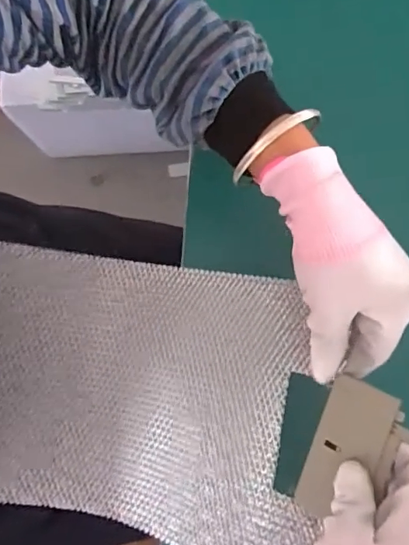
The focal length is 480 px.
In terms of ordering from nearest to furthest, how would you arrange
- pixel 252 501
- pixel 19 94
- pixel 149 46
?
pixel 149 46, pixel 252 501, pixel 19 94

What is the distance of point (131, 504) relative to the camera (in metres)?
0.389

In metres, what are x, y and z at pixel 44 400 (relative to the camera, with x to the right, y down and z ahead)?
(-0.129, 0.103, 0.417)

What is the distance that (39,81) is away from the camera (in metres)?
0.886

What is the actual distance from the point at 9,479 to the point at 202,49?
354 millimetres

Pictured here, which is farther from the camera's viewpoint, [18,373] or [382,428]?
[18,373]

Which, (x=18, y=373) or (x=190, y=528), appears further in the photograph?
(x=18, y=373)

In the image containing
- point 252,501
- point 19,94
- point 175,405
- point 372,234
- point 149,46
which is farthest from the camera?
point 19,94

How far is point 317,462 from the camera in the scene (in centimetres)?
30.1

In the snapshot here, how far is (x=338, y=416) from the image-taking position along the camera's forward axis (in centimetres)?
29.7

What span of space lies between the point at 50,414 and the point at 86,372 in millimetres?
44

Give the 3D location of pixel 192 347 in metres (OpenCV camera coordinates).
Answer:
(-0.008, 0.057, 0.381)

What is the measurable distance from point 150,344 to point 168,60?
219 mm

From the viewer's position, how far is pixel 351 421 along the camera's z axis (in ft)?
0.955

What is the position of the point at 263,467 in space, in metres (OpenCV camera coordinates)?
(0.040, 0.128, 0.328)

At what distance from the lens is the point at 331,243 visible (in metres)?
0.268

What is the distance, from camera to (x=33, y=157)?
1.299 meters

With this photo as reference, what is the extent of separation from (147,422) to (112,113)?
3.372ft

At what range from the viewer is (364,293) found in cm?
26.8

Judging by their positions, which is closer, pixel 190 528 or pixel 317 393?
pixel 317 393

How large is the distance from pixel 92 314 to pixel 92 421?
0.282 ft

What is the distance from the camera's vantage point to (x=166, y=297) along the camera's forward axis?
0.401 m

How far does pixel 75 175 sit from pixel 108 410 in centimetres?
101.5
